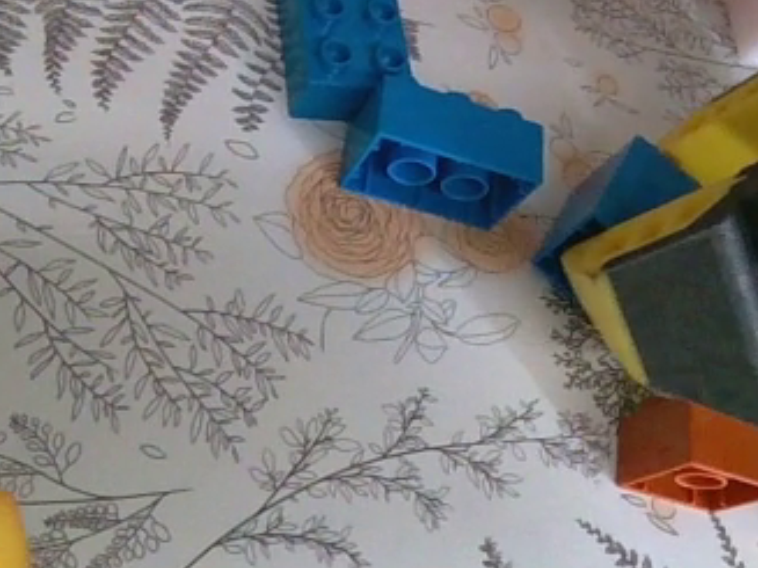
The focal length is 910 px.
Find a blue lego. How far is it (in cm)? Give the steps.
Location: (344, 42)
Opposite edges: (280, 38), (402, 24)
Size in the image = sqrt((402 - 280)^2 + (38 - 24)^2) = 123 px
Physical size: about 3.6 cm
Distance = focal length * physical size / size in the image = 910 * 3.6 / 123 = 26.6 cm
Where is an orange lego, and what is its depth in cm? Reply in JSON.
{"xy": [689, 455], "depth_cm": 22.2}
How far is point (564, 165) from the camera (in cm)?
29.0
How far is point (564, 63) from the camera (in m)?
0.311
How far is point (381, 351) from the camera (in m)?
0.237
